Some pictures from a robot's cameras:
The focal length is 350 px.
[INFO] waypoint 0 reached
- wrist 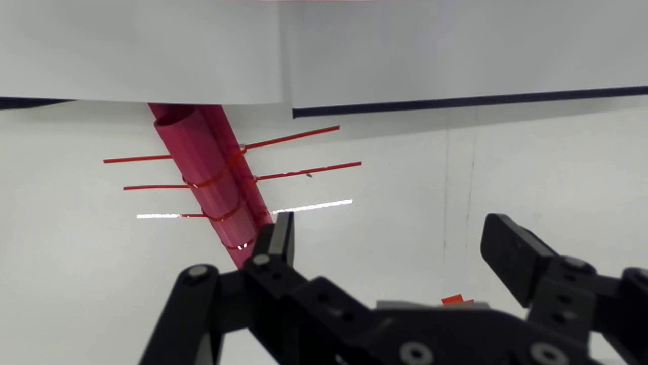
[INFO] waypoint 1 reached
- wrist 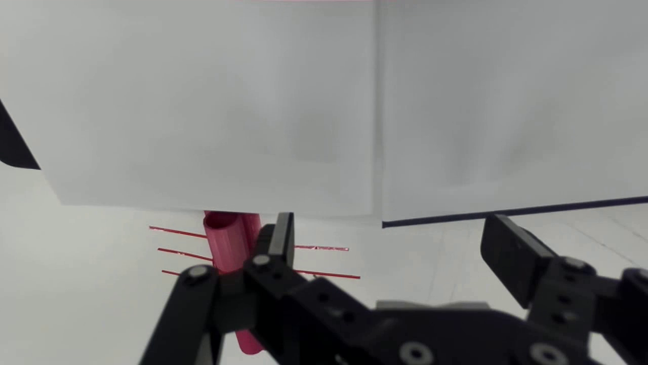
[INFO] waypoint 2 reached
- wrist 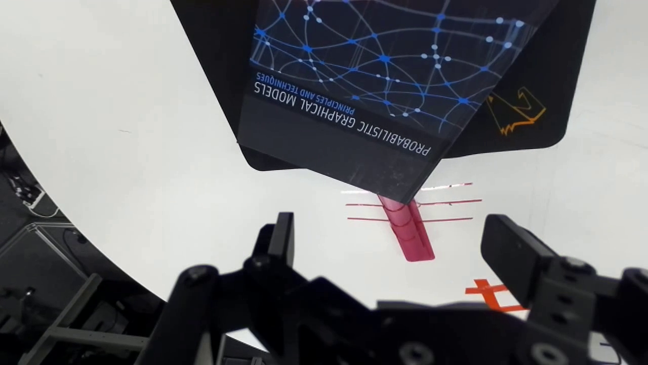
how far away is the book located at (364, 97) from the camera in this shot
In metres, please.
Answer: 0.318
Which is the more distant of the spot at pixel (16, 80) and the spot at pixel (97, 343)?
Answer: spot at pixel (97, 343)
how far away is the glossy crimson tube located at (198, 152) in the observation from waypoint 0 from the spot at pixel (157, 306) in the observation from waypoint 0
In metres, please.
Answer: 0.228
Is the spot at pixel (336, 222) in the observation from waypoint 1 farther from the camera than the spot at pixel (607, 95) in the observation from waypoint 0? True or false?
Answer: true
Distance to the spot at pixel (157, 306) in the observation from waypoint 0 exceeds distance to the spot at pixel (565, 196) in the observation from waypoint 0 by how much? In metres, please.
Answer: 0.108
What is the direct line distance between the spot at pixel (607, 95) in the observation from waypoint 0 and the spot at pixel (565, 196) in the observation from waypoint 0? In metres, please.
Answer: 0.101
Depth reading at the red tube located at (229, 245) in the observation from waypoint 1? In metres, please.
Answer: 0.251
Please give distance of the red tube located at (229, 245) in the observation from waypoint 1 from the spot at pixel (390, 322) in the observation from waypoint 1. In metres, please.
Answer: 0.190
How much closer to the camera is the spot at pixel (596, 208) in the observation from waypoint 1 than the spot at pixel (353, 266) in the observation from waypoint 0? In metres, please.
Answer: 0.087
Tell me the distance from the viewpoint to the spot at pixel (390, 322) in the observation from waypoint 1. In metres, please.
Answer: 0.080
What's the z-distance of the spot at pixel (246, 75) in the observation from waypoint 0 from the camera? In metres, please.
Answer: 0.154
